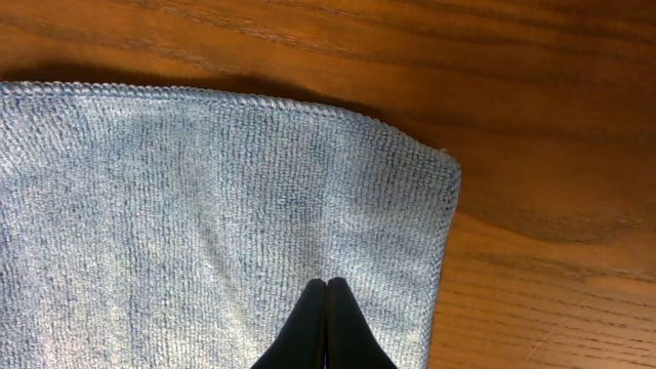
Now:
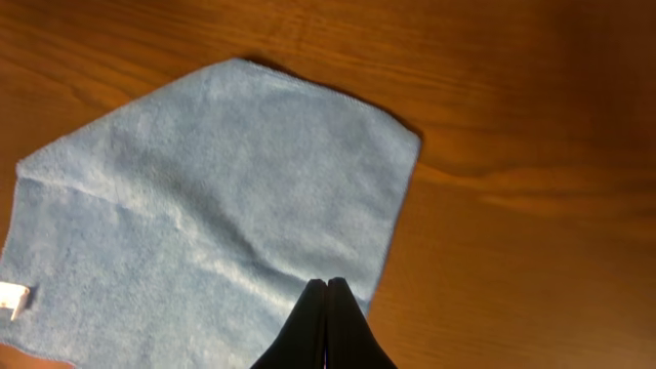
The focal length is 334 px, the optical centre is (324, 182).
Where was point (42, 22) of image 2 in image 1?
out of view
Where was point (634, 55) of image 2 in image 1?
out of view
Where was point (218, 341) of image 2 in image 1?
out of view
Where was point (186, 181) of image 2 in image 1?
out of view
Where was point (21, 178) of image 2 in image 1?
out of view
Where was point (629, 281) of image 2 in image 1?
out of view
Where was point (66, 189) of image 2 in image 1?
out of view
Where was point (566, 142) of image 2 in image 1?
out of view
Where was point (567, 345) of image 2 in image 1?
out of view
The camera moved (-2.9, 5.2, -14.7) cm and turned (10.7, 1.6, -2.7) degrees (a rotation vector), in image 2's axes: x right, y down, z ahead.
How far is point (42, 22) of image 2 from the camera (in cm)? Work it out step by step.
Same point in image 1: out of view, so can't triangulate
Depth by eye ≈ 27.8 cm
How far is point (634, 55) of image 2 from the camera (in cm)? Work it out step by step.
Same point in image 1: out of view, so can't triangulate
Depth by eye ≈ 25.4 cm
